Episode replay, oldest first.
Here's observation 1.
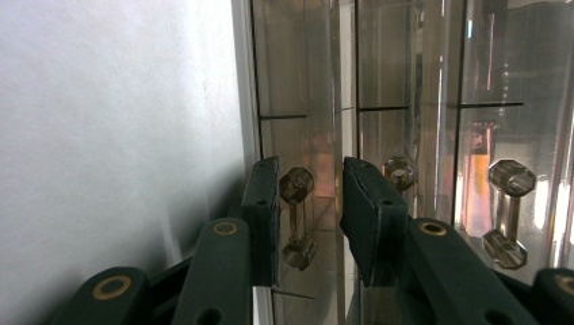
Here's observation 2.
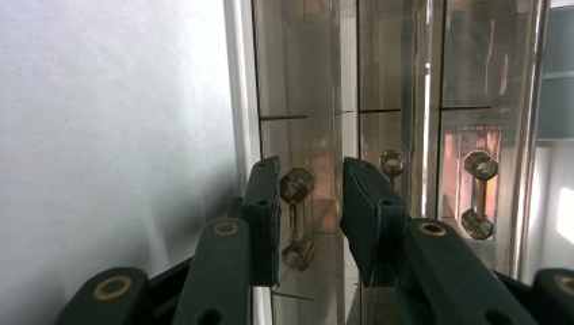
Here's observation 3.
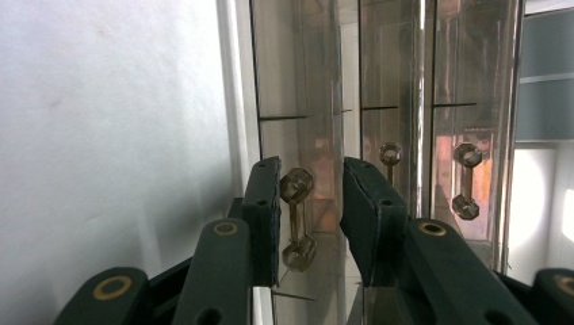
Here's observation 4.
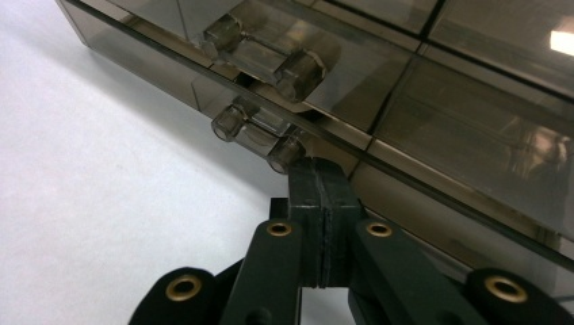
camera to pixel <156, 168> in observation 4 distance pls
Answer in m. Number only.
0.121

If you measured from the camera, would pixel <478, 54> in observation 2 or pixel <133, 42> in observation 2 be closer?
pixel <133, 42> in observation 2

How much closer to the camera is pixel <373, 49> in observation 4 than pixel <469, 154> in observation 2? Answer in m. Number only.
0.056

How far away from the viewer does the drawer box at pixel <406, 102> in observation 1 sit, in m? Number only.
0.106

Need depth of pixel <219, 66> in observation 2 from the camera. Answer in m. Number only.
0.098

